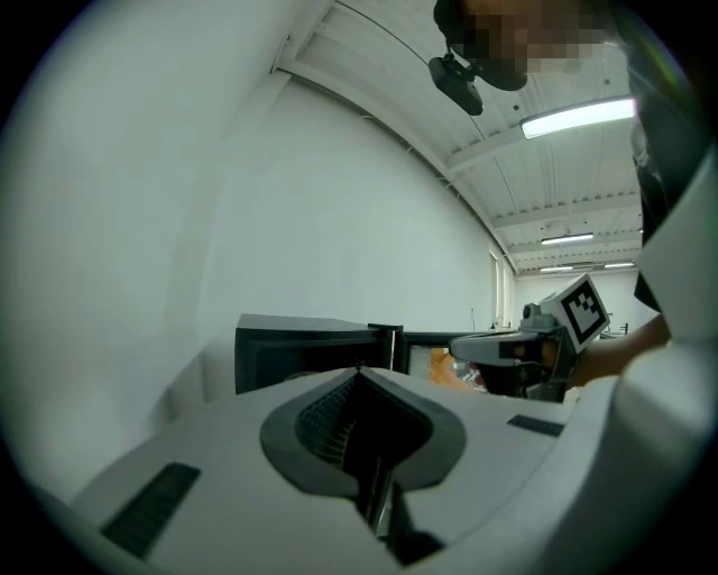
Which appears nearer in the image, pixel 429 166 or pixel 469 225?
pixel 429 166

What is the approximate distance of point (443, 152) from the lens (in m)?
1.626

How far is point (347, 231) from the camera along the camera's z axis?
101.3cm

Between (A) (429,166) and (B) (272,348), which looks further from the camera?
(A) (429,166)

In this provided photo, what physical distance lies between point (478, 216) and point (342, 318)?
3102 mm

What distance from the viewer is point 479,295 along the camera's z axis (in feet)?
7.625

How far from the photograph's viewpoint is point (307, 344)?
0.327 m

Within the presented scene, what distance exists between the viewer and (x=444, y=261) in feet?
5.552

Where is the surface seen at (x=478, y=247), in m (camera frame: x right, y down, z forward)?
(1.981, -0.655, 2.451)

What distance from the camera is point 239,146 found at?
0.637m

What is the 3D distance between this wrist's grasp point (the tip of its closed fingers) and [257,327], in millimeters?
272

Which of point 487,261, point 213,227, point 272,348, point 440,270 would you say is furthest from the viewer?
point 487,261

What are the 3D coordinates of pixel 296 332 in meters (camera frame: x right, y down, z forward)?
(-0.124, 0.091, 0.317)

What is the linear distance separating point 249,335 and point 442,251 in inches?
72.57

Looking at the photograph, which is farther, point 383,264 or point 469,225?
point 469,225

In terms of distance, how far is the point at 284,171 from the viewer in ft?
2.603

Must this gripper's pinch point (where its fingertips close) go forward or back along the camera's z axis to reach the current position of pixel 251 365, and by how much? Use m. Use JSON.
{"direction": "forward", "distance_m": 0.149}

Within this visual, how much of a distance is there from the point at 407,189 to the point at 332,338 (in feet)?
5.138

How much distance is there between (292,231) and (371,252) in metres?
0.525

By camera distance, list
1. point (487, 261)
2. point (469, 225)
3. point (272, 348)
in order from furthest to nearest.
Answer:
point (487, 261) → point (469, 225) → point (272, 348)

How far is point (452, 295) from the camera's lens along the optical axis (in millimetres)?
1753

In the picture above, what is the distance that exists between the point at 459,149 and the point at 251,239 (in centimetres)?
238.0

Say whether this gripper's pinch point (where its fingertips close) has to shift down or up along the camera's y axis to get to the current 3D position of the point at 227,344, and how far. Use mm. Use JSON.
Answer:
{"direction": "down", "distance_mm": 194}

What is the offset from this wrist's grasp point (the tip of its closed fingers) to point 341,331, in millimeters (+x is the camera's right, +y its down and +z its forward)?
(-49, 49, 266)

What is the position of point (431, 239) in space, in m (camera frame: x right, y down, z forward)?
(0.709, -0.466, 1.569)

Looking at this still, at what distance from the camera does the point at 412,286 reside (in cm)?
133.7

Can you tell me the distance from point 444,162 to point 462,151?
0.261 meters
